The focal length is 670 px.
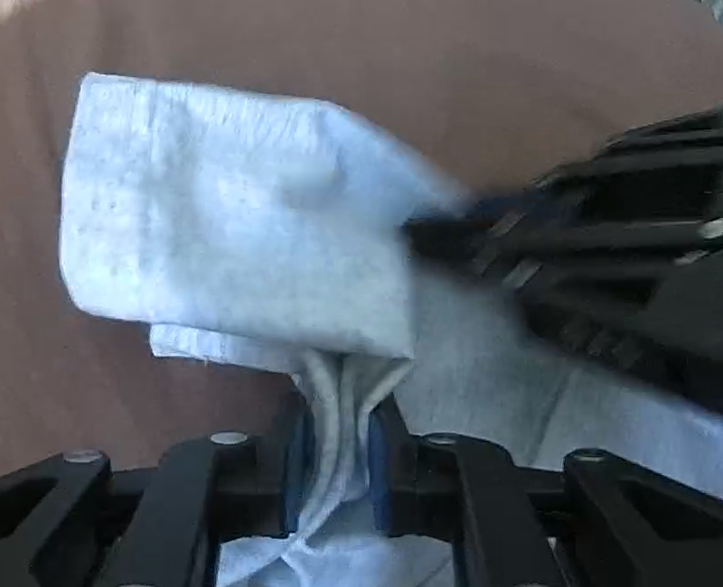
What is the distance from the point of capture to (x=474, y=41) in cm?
32.0

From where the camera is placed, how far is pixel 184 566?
0.224 ft

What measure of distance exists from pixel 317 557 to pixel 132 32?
22.1cm

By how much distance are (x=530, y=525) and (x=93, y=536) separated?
56 mm

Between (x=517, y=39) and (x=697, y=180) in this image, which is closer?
(x=697, y=180)

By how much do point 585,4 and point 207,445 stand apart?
1.338ft

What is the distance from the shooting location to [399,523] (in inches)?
3.95

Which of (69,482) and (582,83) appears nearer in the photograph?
(69,482)

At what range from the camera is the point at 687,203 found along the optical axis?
14.9 centimetres

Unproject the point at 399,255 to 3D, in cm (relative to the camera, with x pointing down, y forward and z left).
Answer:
(-1.0, 18.2, -1.0)

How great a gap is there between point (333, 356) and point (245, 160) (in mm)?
59

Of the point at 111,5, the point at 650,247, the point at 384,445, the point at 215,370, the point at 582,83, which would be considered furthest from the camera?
the point at 582,83

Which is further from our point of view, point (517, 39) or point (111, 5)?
point (517, 39)

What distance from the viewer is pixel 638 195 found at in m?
0.16

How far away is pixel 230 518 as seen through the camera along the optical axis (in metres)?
0.09

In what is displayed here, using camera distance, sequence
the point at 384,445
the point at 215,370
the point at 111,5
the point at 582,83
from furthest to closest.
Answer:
the point at 582,83 > the point at 111,5 > the point at 215,370 > the point at 384,445

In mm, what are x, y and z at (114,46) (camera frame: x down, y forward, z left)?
(-100, 249, 100)

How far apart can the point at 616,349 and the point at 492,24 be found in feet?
0.86

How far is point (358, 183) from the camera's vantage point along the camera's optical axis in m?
0.18

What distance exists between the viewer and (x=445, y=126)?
0.901 feet

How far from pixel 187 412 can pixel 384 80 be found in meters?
0.17

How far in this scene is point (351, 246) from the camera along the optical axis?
176mm

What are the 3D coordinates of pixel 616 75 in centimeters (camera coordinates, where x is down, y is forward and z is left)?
(-12.1, 34.8, -14.6)
